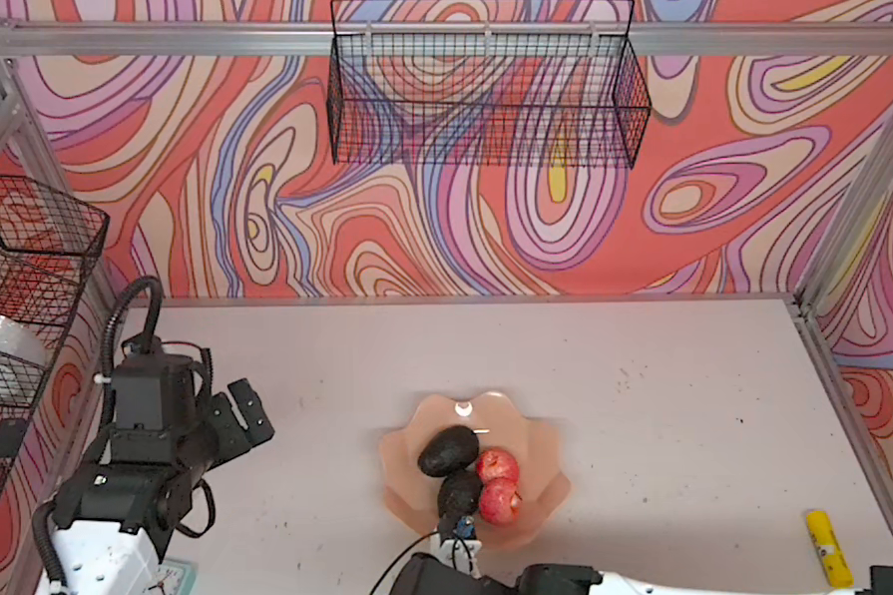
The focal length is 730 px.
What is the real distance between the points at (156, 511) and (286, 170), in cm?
68.0
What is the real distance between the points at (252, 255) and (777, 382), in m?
0.858
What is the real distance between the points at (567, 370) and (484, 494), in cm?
30.5
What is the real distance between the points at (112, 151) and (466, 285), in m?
0.585
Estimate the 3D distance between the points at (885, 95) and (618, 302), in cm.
47.5
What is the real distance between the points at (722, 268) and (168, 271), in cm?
94.1
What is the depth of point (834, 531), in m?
0.957
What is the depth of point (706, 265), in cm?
124.6
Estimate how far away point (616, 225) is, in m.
1.182
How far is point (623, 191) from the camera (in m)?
1.132
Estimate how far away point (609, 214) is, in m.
1.161
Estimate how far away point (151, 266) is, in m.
1.217
